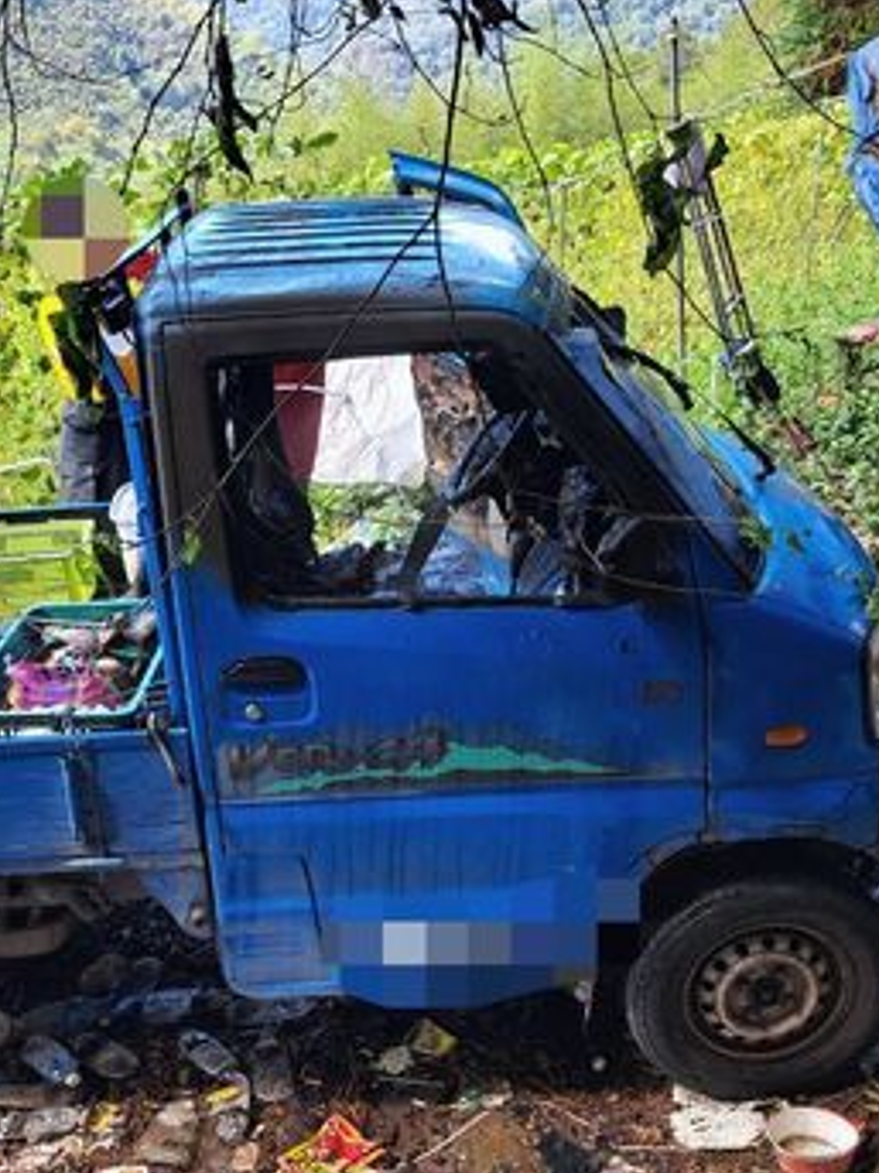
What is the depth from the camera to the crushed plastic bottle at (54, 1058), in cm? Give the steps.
Opposite edges: (26, 1038), (78, 1086)
Actual span across the view ≈ 19.2 cm
Span in pixels = √((78 - 26)² + (1086 - 1038)²) = 71 px
Focal length ≈ 1390 px
Distance from the camera = focal length · actual span / span in pixels = 1390 · 19.2 / 71 = 375.9 cm
